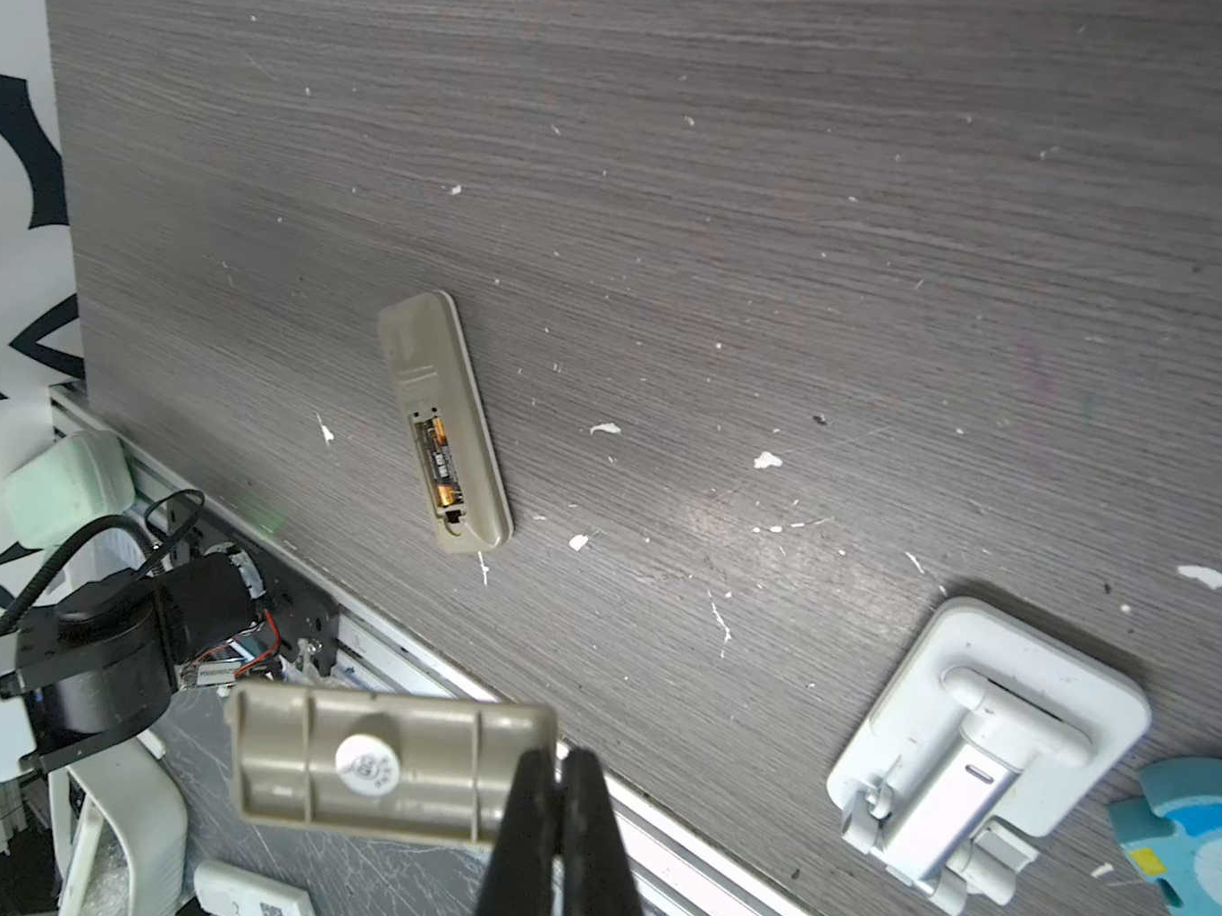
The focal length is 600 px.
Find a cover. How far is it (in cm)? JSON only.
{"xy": [377, 763], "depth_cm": 10.0}
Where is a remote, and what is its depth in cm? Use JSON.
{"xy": [444, 425], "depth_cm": 31.4}
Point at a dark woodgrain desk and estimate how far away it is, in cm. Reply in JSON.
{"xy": [851, 173], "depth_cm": 21.4}
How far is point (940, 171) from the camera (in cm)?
20.1
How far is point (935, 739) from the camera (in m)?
0.230
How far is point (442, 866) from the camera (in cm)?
43.0
